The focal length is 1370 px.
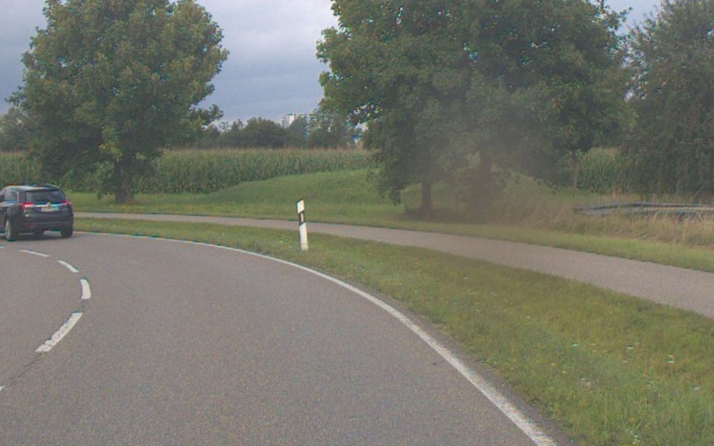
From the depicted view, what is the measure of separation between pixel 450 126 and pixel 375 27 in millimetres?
7599

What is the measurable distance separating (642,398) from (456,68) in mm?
34395

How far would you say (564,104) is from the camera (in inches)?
1568

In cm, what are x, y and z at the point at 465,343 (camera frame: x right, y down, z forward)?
(97, 103, 1242)

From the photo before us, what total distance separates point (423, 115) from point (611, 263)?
1502cm

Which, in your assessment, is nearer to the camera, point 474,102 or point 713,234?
point 713,234

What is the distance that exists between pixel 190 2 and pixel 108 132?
7.47 meters

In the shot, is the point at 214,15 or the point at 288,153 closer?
the point at 214,15

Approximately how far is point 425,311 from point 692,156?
37.6 metres

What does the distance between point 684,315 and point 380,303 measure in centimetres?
359

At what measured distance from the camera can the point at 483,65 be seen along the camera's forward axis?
38878 mm

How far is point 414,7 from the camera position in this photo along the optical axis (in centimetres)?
4020

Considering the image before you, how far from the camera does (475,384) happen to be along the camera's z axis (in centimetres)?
1006

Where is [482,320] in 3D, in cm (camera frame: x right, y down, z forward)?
(120, 89, 1317)

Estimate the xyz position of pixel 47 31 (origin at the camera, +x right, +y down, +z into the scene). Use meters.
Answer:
(-13.29, -7.87, 58.41)

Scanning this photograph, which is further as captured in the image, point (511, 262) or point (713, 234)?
point (713, 234)

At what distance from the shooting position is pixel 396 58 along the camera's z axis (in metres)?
39.0

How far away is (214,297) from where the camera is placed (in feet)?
57.6

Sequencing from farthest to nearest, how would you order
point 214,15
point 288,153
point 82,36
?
point 288,153, point 214,15, point 82,36

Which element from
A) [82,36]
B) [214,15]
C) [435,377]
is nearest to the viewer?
[435,377]

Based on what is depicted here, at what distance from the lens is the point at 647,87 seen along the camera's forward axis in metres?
52.0

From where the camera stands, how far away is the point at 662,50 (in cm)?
5140

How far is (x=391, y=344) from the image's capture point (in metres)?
12.4
